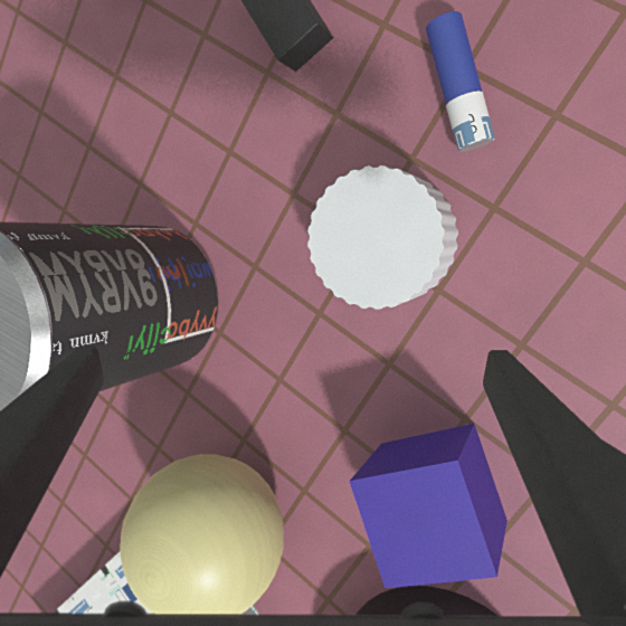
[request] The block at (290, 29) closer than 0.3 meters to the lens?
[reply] yes
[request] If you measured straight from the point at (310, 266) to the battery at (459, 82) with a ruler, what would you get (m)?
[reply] 0.100
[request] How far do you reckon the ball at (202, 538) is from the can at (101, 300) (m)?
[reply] 0.103
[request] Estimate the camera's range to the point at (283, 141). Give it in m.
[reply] 0.259
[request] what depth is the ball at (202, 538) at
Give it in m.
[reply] 0.225
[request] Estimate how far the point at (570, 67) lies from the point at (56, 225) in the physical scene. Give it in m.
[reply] 0.206
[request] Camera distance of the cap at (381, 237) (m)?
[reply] 0.214
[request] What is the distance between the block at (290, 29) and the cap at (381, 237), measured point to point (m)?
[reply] 0.097
